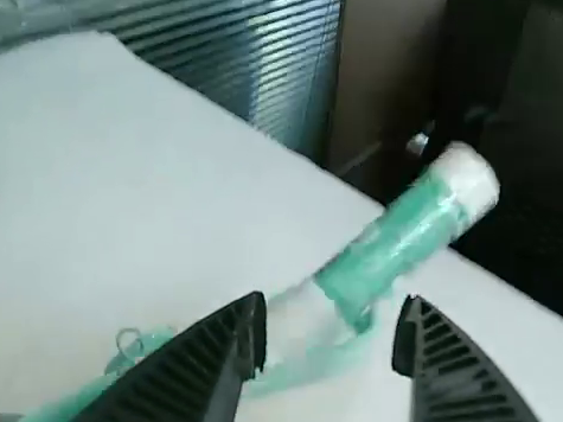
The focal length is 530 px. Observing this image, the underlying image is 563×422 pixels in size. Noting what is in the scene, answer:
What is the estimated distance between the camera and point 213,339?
11.2 cm

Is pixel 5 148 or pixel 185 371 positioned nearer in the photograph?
pixel 185 371

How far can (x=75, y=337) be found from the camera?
0.367 metres

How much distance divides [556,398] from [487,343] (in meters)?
0.060

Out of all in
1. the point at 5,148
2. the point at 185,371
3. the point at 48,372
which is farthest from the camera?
the point at 5,148

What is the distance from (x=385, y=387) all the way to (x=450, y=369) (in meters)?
0.291

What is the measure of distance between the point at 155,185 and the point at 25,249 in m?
0.117

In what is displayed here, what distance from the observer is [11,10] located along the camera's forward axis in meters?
0.656

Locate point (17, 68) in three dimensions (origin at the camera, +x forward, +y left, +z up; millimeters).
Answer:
(565, 272, 147)

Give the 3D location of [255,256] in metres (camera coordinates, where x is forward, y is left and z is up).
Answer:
(0.436, 0.021, -0.037)

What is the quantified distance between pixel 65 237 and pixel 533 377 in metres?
0.374

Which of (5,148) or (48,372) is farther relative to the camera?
(5,148)

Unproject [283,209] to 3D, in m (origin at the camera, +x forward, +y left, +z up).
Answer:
(0.477, -0.002, 0.002)

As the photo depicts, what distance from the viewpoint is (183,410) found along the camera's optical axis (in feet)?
0.303

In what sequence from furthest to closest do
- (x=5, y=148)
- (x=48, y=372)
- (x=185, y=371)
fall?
(x=5, y=148) → (x=48, y=372) → (x=185, y=371)

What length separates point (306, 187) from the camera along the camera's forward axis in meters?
0.501

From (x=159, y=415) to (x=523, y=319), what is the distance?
0.409m

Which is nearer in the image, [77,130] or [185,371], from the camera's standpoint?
[185,371]

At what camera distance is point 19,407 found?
1.087 ft

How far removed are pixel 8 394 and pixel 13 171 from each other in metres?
0.203

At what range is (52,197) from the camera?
0.450 metres

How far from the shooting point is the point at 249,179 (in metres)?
0.498

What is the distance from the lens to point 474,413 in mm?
90
